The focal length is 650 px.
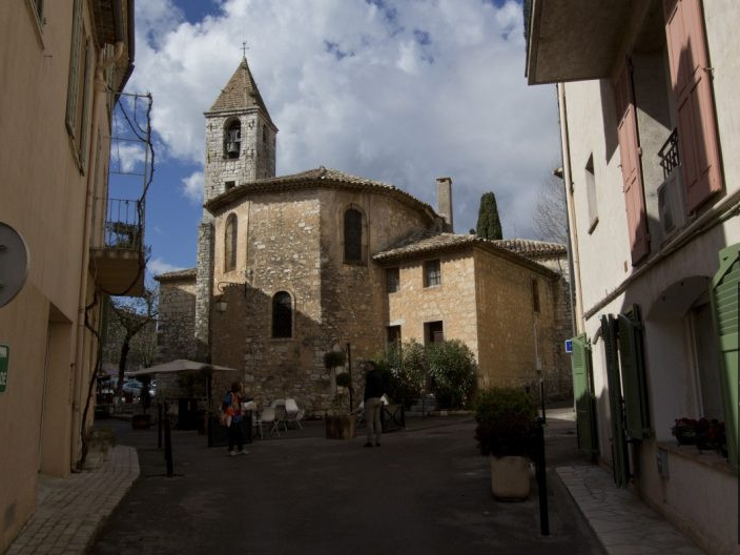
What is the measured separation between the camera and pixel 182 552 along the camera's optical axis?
628 cm

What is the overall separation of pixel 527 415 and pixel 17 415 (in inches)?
227

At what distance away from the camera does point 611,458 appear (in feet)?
31.4

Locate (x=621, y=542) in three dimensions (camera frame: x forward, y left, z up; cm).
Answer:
(607, -231, -244)

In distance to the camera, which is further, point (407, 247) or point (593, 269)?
point (407, 247)

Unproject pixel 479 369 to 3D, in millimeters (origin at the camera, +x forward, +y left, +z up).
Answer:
(24230, -4049, -3398)

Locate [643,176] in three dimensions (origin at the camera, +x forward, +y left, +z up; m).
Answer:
(7.40, -3.07, 1.14)

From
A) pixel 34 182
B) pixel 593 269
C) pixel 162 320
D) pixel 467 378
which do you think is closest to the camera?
pixel 34 182

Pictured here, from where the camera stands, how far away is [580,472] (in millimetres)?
10093

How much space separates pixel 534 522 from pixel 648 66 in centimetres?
533

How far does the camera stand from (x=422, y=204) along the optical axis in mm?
29357

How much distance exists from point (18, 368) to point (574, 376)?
29.9 feet

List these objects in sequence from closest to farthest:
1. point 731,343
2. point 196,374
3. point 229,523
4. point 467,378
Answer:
1. point 731,343
2. point 229,523
3. point 467,378
4. point 196,374

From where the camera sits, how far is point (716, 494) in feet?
17.6

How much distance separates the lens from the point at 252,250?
27.0 metres

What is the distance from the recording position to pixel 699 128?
5.49 meters

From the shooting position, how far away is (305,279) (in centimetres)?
2616

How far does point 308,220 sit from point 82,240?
16522 millimetres

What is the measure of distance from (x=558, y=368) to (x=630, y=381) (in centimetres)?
2536

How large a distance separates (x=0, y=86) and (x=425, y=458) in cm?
964

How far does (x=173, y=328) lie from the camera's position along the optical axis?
3711 cm

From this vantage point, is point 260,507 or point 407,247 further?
point 407,247

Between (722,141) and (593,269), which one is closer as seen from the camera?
(722,141)
